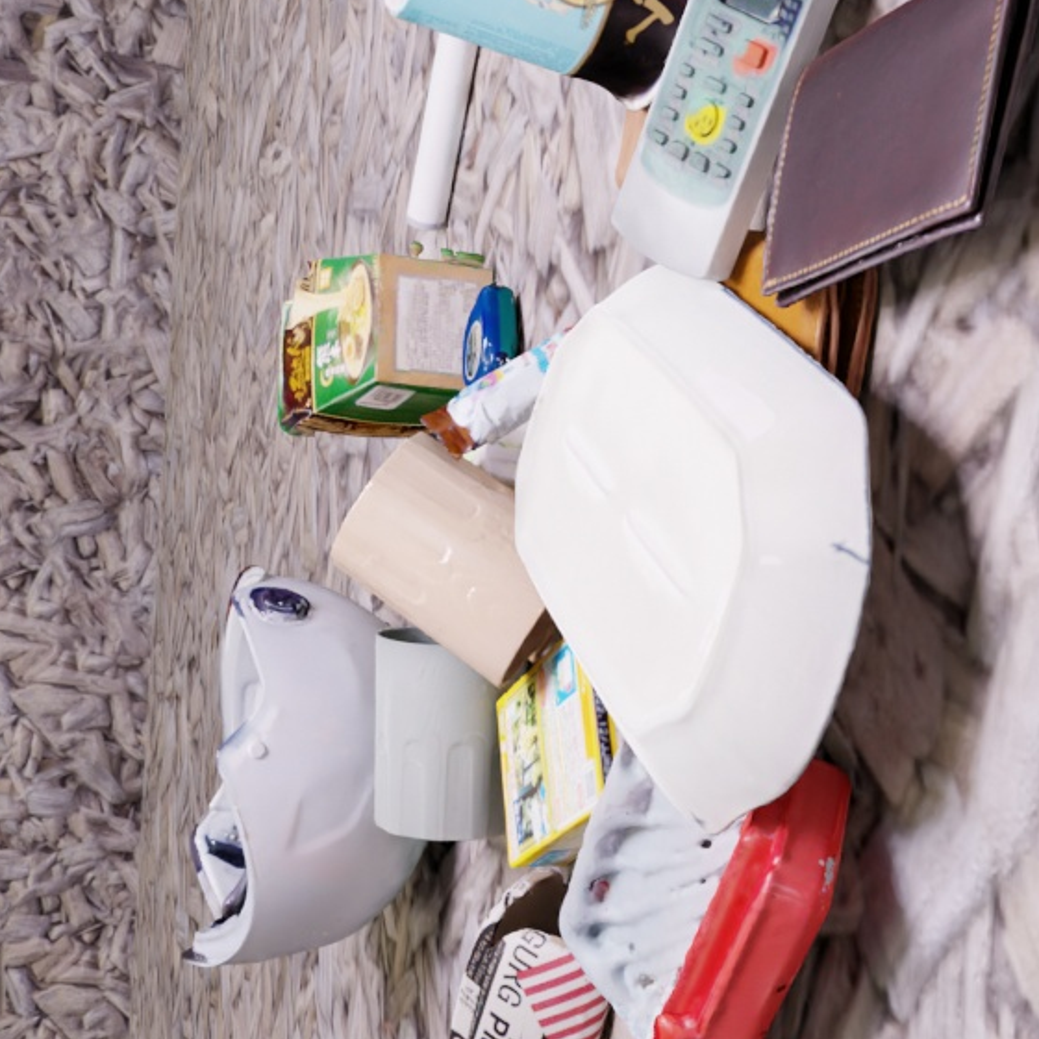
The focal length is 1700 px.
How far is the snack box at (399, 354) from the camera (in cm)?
104.2
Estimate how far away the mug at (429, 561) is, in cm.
84.3
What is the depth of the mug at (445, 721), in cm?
93.9
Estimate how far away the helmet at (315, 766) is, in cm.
108.4
